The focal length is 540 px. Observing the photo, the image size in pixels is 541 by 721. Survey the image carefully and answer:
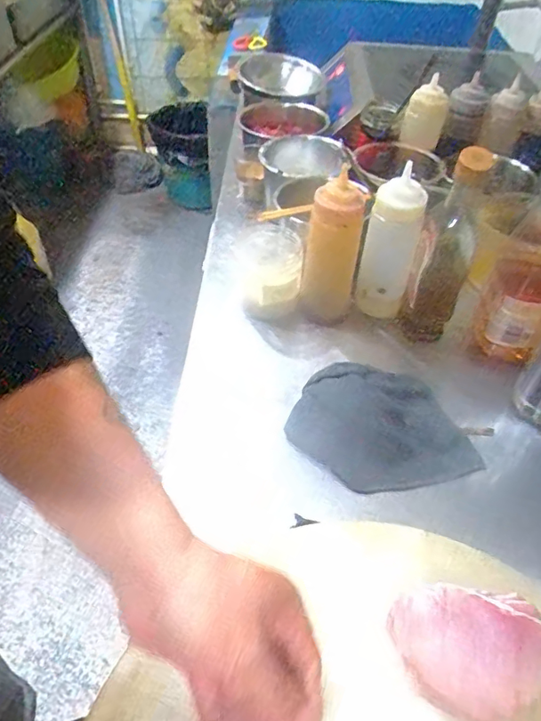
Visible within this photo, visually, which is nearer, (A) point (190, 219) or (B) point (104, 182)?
(A) point (190, 219)

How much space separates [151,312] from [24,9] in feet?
4.82

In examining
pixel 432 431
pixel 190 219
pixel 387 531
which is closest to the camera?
pixel 387 531

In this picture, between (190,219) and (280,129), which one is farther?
(190,219)

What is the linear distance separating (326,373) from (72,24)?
2562mm

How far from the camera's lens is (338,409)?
1.828 feet

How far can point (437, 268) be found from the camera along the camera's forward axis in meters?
0.60

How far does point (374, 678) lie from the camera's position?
0.38m

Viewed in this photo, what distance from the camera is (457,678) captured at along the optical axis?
340mm

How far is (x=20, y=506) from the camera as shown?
1263 millimetres

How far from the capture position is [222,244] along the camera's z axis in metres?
0.79

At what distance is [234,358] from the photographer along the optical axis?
0.72 m

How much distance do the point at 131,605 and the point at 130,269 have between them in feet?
6.38

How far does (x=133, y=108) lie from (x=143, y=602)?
271.6 centimetres

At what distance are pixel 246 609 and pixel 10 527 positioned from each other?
1142 mm

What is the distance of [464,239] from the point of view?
1.855ft

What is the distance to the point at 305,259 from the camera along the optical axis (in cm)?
67.0

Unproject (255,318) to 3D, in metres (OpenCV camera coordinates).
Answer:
(-0.019, -0.053, 0.675)

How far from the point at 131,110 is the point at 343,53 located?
1.74 meters

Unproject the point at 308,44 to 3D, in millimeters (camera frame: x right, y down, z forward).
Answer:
(169, -1408, 2389)

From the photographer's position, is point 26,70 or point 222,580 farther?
point 26,70

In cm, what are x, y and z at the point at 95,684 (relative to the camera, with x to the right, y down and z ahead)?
(-35.1, 65.0, 107.3)

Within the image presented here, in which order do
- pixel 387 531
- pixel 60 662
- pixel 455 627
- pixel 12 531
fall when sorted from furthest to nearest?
pixel 12 531
pixel 60 662
pixel 387 531
pixel 455 627
